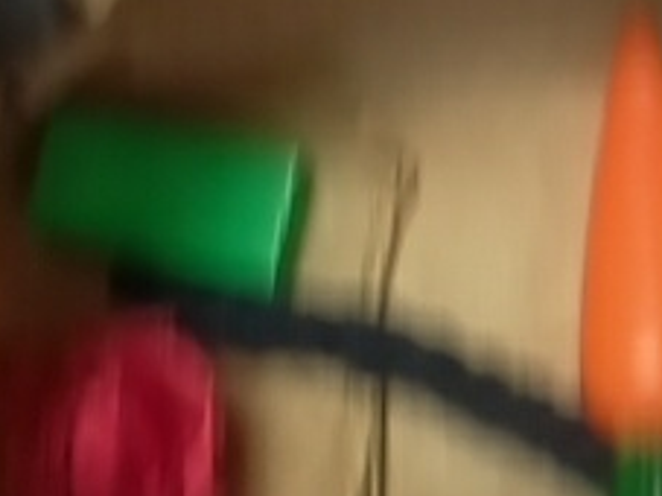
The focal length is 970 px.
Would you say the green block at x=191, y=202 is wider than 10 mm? yes
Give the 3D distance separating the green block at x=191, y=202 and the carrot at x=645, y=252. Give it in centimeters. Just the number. 10.0
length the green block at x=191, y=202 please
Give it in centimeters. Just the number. 6.1
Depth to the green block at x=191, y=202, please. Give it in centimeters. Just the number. 21.3
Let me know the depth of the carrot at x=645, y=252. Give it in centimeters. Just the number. 20.0
